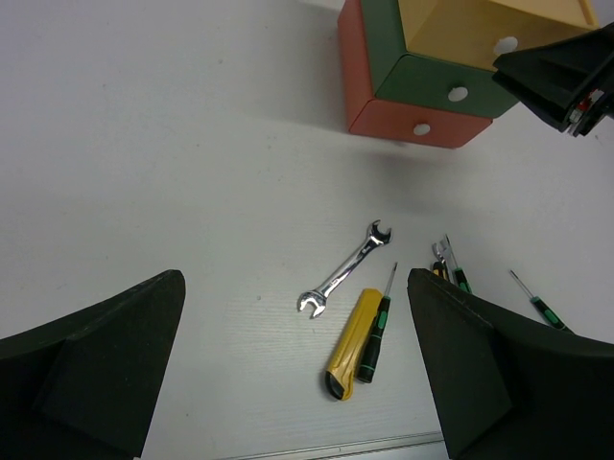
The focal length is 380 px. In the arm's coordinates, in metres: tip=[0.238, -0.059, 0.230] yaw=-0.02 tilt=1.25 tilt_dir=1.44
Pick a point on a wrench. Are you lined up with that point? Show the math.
Wrench: pixel (314, 297)
Going straight down, the gripper lands at: (230, 333)
Error right in the image ≈ 0.086 m
Error up in the image ≈ 0.040 m
Image right, in the arm's axes = (cos(yaw), sin(yaw)) = (cos(-0.02), sin(-0.02)) = (1.000, -0.020)
Image up, in the arm's axes = (-sin(yaw), cos(yaw)) = (0.020, 1.000)
Move = error right × image right + error up × image up = 0.086 × (1.000, -0.020) + 0.040 × (0.020, 1.000) = (0.087, 0.038) m
Goal = tip + move = (0.238, -0.059) + (0.087, 0.038) = (0.325, -0.021) m
Length of the move = √(0.087² + 0.038²) = 0.095 m
Lined up (within 0.02 m)? 0.095 ≥ 0.02, so no
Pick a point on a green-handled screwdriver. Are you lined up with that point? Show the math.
Green-handled screwdriver: pixel (367, 364)
Going straight down, the gripper lands at: (230, 333)
Error right in the image ≈ 0.140 m
Error up in the image ≈ -0.029 m
Image right, in the arm's axes = (cos(yaw), sin(yaw)) = (cos(-0.02), sin(-0.02)) = (1.000, -0.020)
Image up, in the arm's axes = (-sin(yaw), cos(yaw)) = (0.020, 1.000)
Move = error right × image right + error up × image up = 0.140 × (1.000, -0.020) + (-0.029) × (0.020, 1.000) = (0.139, -0.032) m
Goal = tip + move = (0.238, -0.059) + (0.139, -0.032) = (0.377, -0.091) m
Length of the move = √(0.139² + (-0.032)²) = 0.143 m
Lined up (within 0.02 m)? 0.143 ≥ 0.02, so no
